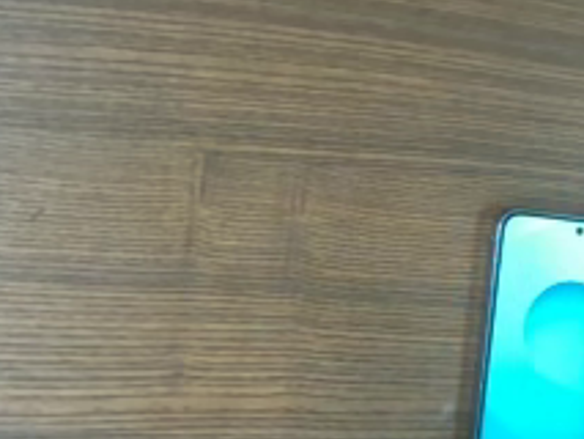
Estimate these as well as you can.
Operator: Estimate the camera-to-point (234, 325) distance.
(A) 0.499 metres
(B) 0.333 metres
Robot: B
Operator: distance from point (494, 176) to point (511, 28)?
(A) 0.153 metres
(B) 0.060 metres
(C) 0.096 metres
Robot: B
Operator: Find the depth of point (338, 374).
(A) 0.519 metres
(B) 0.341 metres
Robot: B
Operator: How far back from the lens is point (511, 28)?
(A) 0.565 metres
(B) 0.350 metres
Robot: B
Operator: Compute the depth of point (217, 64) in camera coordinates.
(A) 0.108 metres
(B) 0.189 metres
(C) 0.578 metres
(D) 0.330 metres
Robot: D
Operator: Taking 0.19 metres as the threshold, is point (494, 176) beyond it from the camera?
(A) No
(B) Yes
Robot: B
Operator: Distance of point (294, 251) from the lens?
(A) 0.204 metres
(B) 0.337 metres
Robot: B
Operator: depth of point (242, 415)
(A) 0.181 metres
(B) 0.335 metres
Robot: B
